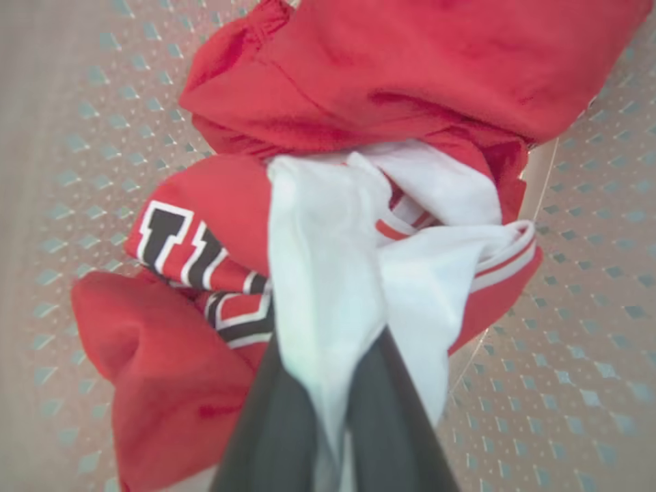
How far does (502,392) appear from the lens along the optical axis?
0.534 ft

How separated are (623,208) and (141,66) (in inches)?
8.26

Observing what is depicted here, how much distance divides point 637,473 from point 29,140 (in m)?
0.223

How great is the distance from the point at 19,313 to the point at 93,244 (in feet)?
0.127

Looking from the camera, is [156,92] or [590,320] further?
[156,92]

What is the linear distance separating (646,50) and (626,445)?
0.150 meters

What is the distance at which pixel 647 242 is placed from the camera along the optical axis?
4.48 inches

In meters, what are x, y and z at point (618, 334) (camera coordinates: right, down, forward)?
(0.106, 0.033, 0.116)

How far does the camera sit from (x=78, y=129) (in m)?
0.128

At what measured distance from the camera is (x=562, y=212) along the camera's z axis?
6.31 inches

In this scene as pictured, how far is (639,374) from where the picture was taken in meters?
0.104

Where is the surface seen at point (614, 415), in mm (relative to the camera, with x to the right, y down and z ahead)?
(97, 58, 107)

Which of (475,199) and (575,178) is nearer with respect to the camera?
(475,199)

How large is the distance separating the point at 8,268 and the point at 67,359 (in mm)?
47

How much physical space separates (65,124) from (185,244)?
63 millimetres

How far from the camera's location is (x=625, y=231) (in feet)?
0.406

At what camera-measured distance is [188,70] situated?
0.541 feet

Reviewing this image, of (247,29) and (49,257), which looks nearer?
(49,257)

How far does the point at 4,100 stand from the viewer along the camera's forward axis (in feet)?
0.330

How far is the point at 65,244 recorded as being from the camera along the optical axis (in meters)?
0.139

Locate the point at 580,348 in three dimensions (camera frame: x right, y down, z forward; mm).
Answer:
(102, 41, 129)
